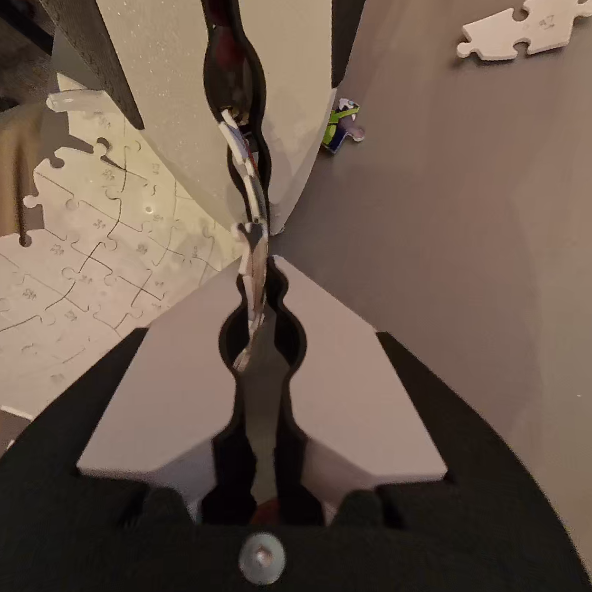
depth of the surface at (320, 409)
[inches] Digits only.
3.0
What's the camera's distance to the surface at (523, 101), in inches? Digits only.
6.1
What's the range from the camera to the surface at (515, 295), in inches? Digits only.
5.8
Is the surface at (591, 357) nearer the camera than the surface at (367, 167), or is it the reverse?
surface at (591, 357)
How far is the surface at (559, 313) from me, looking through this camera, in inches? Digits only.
5.6
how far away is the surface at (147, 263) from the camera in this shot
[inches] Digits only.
7.0
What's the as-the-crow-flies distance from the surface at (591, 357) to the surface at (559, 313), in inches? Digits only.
0.7
